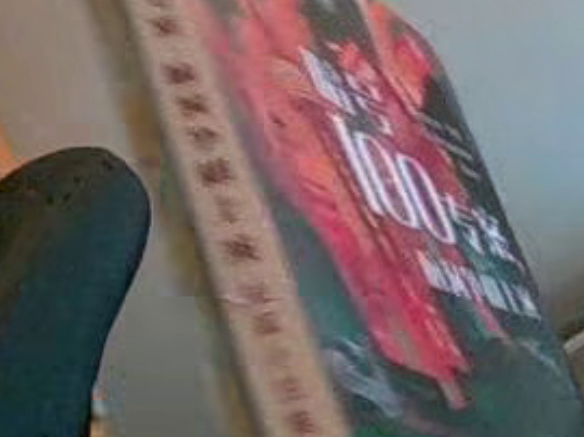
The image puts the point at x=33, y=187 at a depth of nine centimetres.
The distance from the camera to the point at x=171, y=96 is thirteen centimetres.
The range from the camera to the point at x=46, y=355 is eight centimetres.
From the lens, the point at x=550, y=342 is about twenty-three centimetres away.
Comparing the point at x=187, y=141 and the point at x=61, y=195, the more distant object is the point at x=187, y=141.
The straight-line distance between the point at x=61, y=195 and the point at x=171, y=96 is five centimetres.
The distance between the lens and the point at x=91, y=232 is nine centimetres.
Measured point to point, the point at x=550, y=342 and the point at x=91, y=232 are seventeen centimetres apart.
